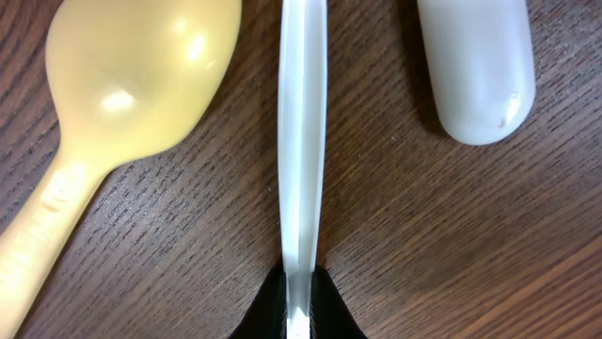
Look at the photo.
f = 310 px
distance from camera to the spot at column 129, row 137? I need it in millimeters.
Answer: That's 71 mm.
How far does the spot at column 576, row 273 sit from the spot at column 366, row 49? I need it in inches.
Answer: My estimate is 3.9 in.
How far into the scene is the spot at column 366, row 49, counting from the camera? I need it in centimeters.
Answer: Approximately 7.3 cm.
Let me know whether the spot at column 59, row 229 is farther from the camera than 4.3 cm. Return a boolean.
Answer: True
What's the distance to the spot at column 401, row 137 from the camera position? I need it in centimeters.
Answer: It's 8.1 cm away.
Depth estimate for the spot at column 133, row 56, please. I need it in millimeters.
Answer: Its depth is about 64 mm.
